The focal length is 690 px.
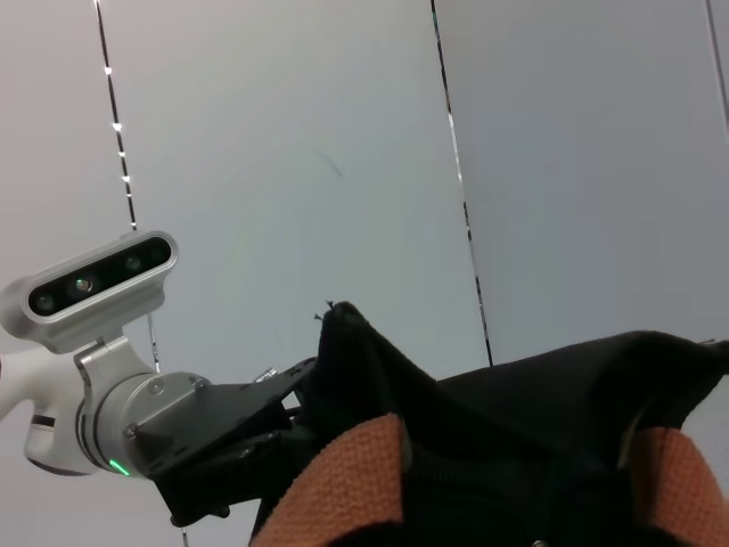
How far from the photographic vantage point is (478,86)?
850 mm

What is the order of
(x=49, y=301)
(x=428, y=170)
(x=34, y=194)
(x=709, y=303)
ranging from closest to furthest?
(x=49, y=301) → (x=709, y=303) → (x=34, y=194) → (x=428, y=170)

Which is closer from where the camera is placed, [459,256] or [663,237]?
[663,237]

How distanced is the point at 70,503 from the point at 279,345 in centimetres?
28.2

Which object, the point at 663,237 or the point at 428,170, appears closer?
the point at 663,237

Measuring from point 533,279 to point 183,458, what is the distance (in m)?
0.632

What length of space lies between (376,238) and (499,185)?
0.545 ft

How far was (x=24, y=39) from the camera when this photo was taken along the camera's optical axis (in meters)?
0.741

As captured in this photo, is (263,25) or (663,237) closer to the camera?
(663,237)

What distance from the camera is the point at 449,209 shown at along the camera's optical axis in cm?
90.0

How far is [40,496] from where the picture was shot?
2.464 ft

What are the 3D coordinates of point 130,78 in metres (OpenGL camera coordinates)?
(-0.268, 0.219, -0.773)

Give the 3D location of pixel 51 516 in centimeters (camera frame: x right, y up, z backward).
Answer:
(-34.6, -26.2, -75.4)

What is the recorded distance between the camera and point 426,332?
89.2 cm

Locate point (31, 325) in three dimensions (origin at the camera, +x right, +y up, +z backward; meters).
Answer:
(-0.153, -0.023, -0.313)

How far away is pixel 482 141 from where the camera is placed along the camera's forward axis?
866mm

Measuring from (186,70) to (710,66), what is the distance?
0.540 meters

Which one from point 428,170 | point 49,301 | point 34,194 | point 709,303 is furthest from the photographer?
point 428,170

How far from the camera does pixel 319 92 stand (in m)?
0.842

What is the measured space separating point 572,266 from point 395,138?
0.901ft

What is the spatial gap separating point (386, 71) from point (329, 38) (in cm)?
8.1

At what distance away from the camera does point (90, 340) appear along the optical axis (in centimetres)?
33.5

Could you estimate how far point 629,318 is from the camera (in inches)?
27.77
